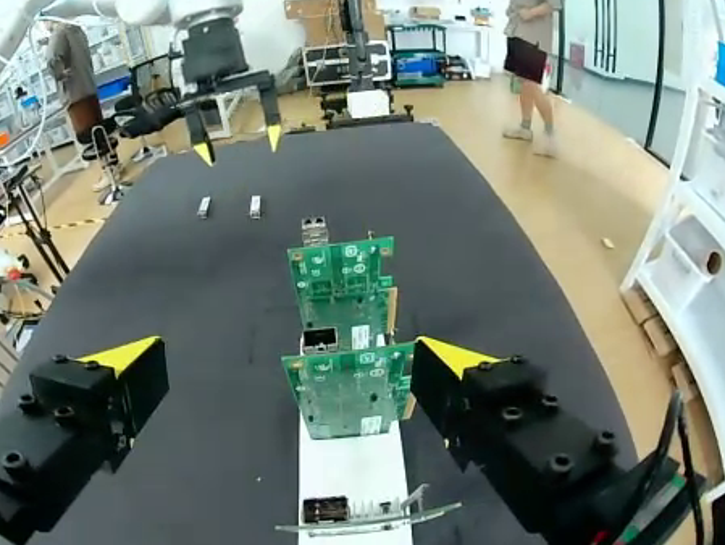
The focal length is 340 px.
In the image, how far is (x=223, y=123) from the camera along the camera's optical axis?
7.180 ft

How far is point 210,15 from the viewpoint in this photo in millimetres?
286

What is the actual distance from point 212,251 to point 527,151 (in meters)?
2.418

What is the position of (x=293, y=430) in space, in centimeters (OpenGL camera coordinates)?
(-5.2, -13.4, -26.1)

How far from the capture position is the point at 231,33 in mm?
300

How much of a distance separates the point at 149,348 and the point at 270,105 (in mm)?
394

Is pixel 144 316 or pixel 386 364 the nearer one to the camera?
pixel 386 364

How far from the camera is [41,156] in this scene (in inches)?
113.65

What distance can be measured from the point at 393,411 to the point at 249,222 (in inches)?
14.30

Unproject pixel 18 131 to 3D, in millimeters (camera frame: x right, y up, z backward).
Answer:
(-3065, 1167, -1676)

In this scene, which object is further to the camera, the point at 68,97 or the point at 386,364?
the point at 68,97

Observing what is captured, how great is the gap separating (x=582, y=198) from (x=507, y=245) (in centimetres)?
182.8

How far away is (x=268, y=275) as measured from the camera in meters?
0.395

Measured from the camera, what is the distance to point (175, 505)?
199 millimetres

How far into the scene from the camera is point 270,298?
0.370 m

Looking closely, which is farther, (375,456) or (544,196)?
(544,196)

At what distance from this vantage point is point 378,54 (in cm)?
229.2

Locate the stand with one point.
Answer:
(354, 495)
